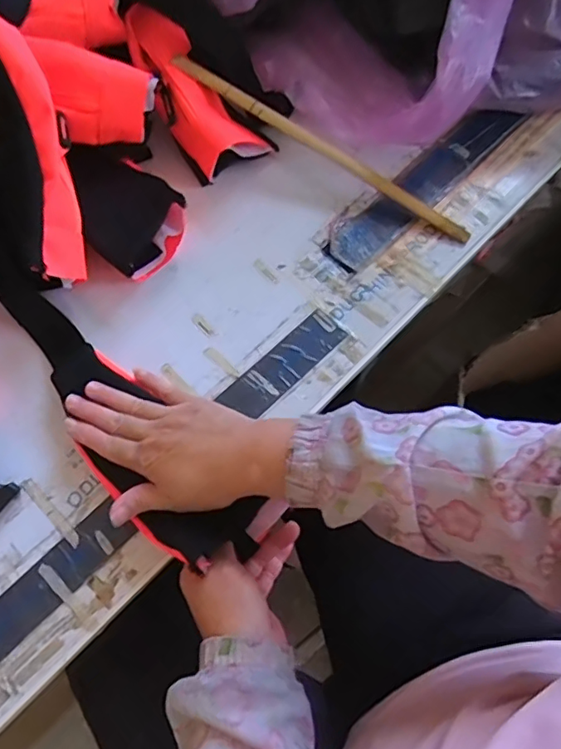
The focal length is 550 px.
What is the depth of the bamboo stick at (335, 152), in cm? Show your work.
Endpoints: (174, 58), (469, 238)
Actual span ≈ 34.2 cm
Apparent span = √((469 - 174)² + (238 - 58)²) = 346 px
Distance = focal length × actual span / apparent span = 550 × 34.2 / 346 = 54.4 cm
